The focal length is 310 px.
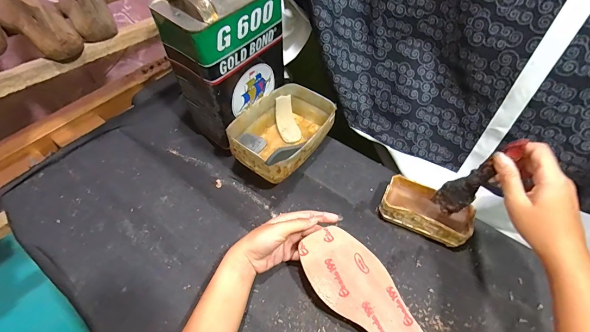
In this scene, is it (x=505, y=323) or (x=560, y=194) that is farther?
(x=505, y=323)

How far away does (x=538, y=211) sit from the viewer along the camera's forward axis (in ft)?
0.979

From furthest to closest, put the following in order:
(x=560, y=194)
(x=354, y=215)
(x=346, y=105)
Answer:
(x=346, y=105)
(x=354, y=215)
(x=560, y=194)

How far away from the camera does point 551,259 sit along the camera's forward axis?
11.11 inches

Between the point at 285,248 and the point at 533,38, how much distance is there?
0.436 metres

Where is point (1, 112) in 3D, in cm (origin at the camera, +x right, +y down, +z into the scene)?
(-73.6, -13.3, 77.6)

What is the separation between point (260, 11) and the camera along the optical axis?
17.11 inches

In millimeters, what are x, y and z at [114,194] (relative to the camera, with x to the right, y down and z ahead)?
(-293, 46, 502)

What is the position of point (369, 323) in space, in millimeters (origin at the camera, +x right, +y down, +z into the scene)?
(89, 186, 366)

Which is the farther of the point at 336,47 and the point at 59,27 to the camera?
the point at 336,47

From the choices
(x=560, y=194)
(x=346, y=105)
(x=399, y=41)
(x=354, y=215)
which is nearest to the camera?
(x=560, y=194)

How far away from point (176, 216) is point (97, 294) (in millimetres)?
139

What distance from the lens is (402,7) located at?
0.513m

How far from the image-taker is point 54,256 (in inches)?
17.20

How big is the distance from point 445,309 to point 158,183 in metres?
0.476

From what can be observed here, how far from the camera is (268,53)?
51.8cm

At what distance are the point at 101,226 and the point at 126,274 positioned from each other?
9.4 centimetres

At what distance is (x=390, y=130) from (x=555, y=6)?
29.7cm

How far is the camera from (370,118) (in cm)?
64.0

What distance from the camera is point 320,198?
0.520 m

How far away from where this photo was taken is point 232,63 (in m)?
0.449

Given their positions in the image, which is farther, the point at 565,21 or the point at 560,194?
the point at 565,21

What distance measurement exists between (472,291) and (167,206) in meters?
0.467
